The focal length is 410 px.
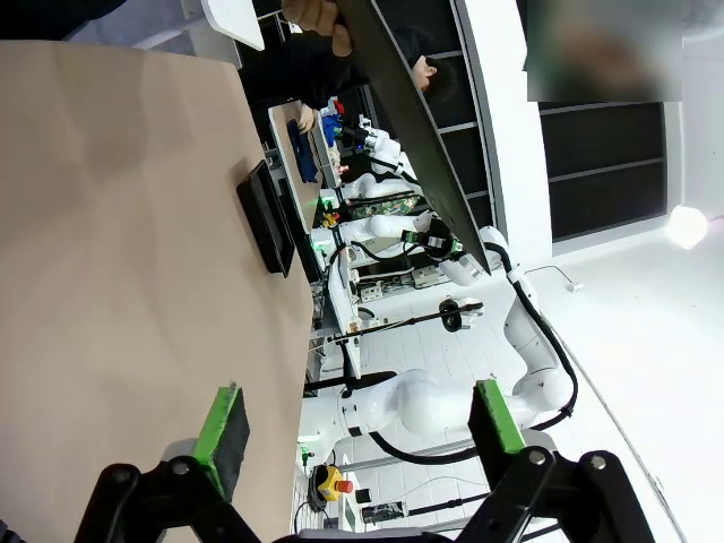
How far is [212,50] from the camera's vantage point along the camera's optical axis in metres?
3.411

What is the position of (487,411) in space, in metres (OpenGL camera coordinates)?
(0.043, -0.046, -0.131)

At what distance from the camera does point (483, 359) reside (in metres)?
3.939

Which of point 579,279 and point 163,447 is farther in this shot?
point 579,279

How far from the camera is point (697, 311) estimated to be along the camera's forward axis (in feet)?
11.007

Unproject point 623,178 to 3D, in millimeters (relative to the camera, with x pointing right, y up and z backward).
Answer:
(3671, 1392, -4782)

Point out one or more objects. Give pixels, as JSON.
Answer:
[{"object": "tray", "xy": [269, 218]}]

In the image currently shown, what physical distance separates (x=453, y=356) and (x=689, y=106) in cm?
458.1

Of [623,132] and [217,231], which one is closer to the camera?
[217,231]

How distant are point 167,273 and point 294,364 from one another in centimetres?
39.4

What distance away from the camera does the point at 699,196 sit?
412.2 cm

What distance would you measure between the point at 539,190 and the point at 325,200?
10.514ft

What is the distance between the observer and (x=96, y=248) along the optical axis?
10.28 inches

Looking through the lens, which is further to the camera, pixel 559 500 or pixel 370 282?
pixel 370 282

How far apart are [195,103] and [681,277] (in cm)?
535.7

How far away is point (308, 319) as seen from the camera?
0.905 meters

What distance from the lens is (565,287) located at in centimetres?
441.8

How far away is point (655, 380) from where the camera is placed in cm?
286.8
